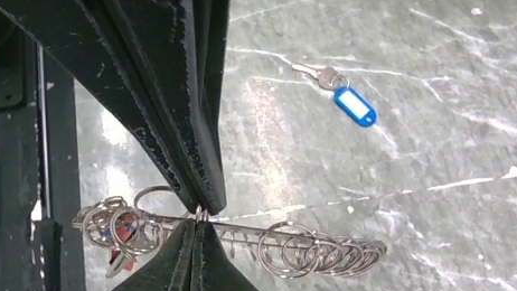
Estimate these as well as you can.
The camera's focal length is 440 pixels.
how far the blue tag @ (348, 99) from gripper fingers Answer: 13.2 inches
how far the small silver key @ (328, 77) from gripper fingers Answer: 13.6 inches
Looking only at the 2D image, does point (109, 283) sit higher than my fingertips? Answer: no
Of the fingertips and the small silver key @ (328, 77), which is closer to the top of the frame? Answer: the small silver key @ (328, 77)
